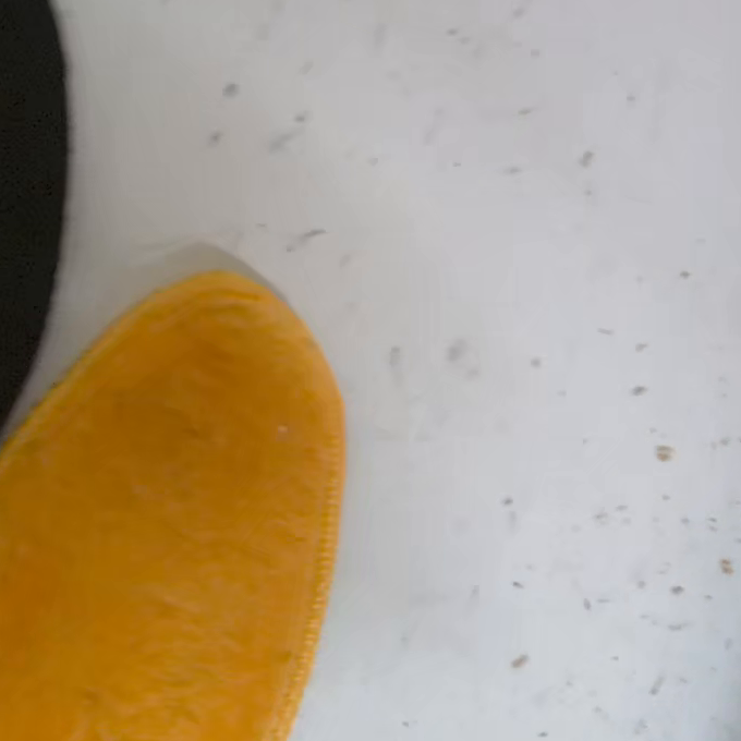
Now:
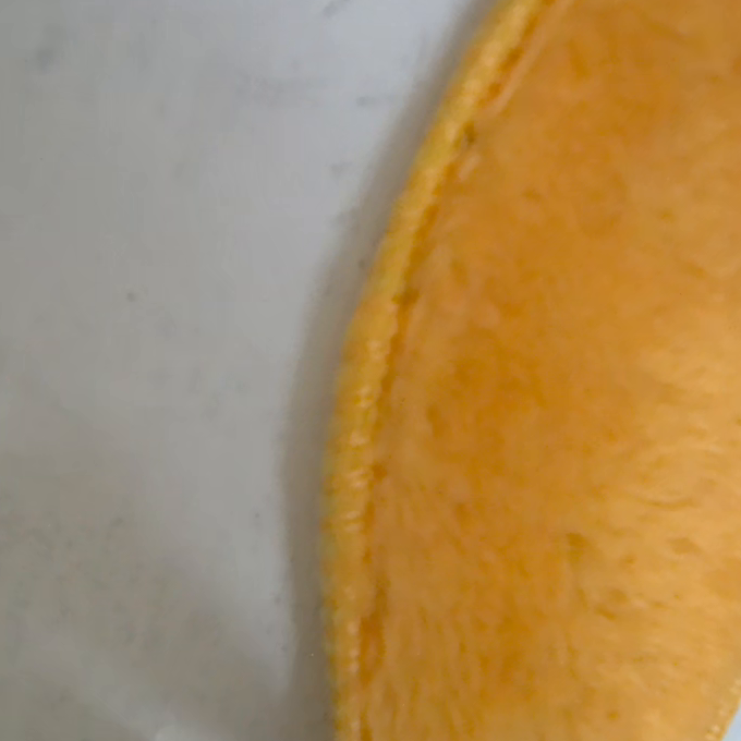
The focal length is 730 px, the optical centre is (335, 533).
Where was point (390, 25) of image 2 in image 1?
[431, 409]
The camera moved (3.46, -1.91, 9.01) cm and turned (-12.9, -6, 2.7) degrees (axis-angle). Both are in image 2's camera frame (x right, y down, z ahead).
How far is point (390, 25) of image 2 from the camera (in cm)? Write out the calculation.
Same point in image 1: (431, 409)
Lens distortion: small, but non-square pixels can throw off triangulation
Estimated depth: about 8.0 cm
